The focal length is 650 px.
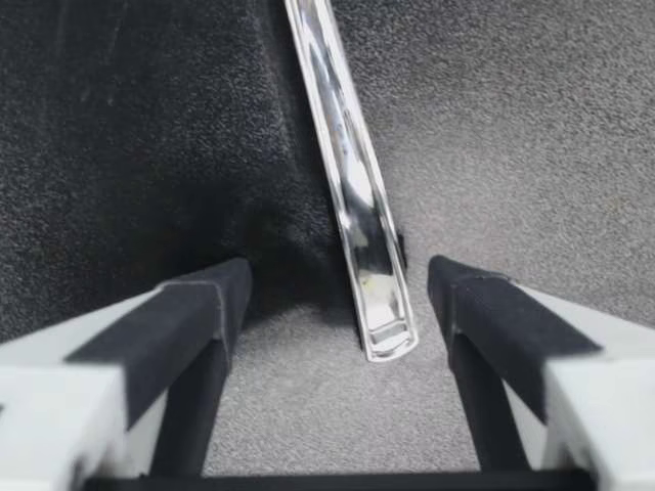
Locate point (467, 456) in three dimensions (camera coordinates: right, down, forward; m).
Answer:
(0.035, 0.063, 0.192)

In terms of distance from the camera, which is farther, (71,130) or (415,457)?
(415,457)

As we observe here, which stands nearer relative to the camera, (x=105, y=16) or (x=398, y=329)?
(x=105, y=16)

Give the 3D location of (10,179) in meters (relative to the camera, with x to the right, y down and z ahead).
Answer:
(-0.074, -0.014, 0.143)

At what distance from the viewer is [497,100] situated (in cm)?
16.5

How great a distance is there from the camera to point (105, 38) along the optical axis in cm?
14.0

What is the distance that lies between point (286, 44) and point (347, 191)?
3.7 centimetres

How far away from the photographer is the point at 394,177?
16.4cm

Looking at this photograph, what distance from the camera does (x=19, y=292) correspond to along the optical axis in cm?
15.0

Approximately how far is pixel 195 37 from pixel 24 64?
0.036 meters

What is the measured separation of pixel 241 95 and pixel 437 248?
63mm

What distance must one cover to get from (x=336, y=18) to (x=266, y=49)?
0.058 ft

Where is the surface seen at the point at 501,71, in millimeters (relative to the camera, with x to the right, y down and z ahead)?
(39, -43, 164)

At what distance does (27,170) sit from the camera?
5.64 inches

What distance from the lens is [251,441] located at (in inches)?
6.85

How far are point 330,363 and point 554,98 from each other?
9.1 cm

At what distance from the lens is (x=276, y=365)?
17.0 cm

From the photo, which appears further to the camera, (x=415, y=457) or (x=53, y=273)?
(x=415, y=457)

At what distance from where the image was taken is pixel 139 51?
0.468 feet

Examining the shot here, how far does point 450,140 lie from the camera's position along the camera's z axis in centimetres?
16.5
